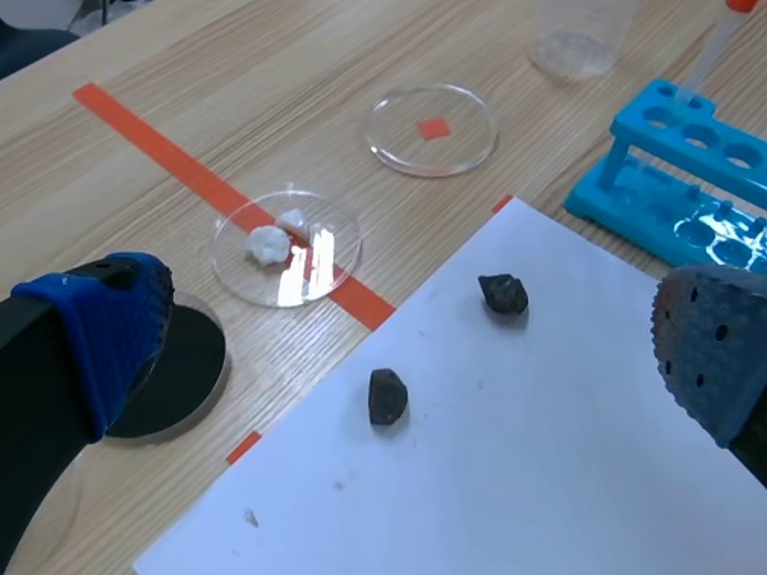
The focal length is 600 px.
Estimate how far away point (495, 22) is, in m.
0.50
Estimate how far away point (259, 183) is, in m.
0.40
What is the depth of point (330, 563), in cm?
26.4
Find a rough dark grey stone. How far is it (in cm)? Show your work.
Pixel: (507, 297)
Opposite edges: (483, 293), (525, 293)
Apparent size = 525 - 483 = 42 px
True size ≈ 2.3 cm
Depth = focal length × true size / apparent size = 600 × 2.3 / 42 = 32.9 cm
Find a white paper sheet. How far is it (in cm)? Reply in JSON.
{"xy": [544, 495], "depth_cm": 27.8}
